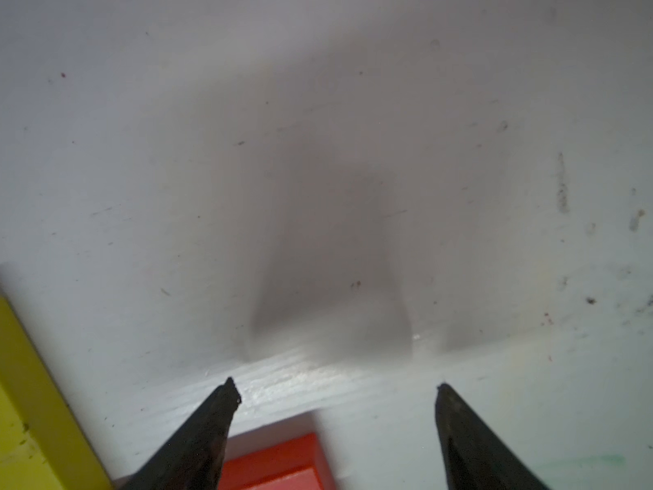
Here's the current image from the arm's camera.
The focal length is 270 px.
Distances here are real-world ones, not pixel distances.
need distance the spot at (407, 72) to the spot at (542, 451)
roughly 6.2 inches
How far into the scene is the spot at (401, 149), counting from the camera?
roughly 3.8 inches
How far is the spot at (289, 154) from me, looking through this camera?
roughly 3.7 inches
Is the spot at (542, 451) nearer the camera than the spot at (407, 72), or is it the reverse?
the spot at (407, 72)
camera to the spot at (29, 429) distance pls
roughly 3.8 inches
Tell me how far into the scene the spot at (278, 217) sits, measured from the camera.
roughly 3.9 inches
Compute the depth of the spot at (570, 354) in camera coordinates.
roughly 4.4 inches
